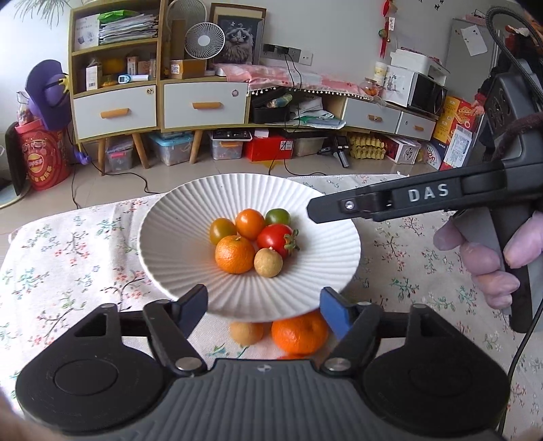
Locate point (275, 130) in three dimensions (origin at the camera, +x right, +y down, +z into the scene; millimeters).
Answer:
(55, -505, 1180)

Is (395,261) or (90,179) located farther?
(90,179)

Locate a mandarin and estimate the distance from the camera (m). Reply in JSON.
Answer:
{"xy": [234, 254], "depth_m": 0.212}

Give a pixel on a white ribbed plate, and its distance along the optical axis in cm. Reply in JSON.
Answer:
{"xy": [176, 237], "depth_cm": 23.2}

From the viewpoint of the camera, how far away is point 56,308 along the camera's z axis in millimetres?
171

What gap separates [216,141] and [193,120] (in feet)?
0.523

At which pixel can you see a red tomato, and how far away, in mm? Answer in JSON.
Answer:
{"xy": [276, 239], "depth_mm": 229}

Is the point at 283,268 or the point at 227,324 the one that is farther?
the point at 283,268

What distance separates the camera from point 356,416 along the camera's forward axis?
4.1 cm

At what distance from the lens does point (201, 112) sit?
947mm

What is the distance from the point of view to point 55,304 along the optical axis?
173 mm

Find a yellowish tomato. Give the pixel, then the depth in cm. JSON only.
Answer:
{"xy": [222, 231], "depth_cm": 24.2}

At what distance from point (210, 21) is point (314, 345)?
1.323 metres

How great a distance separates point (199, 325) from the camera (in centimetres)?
19.1

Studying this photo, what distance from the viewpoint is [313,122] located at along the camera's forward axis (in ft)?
3.725

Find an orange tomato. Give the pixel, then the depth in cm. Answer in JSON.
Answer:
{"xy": [250, 223], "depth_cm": 24.5}

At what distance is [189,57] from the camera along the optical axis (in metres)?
0.883

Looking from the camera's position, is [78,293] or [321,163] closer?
[78,293]

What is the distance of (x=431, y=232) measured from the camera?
338mm

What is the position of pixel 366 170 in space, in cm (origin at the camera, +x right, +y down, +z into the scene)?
(57.9, -35.1, 131.7)

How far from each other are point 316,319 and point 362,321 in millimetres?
94

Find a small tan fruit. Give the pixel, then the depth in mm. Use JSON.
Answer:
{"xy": [267, 262], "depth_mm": 210}

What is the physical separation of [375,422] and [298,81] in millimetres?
1222
